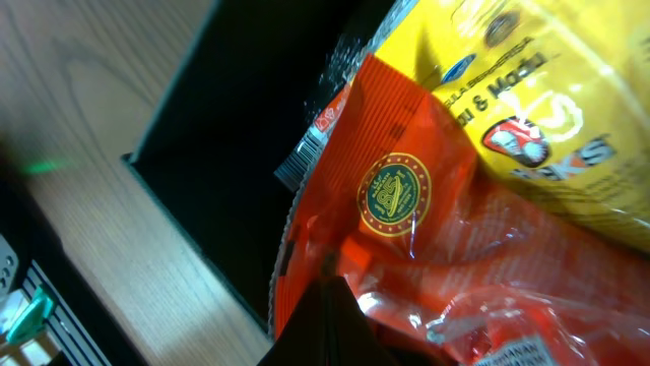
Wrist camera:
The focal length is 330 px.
- the spot at 123,135 range from camera: 23.2cm
- nearest to cam (the spot at 461,233|the spot at 580,136): the spot at 580,136
- far object the spot at 137,47 vs the spot at 543,293: the spot at 137,47
